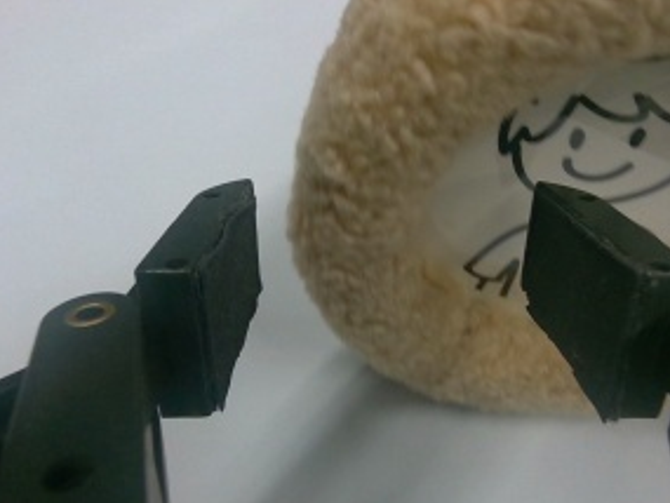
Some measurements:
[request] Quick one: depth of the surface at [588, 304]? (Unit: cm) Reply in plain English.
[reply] From the lens, the surface at [588, 304] is about 8.6 cm away.
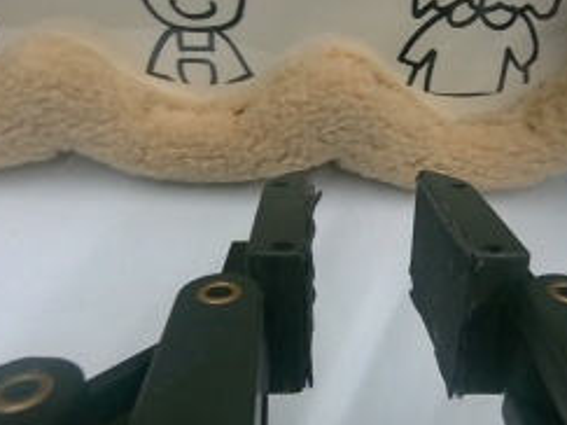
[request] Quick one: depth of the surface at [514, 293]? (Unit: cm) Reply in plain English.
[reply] From the lens, the surface at [514, 293] is about 7.7 cm away.
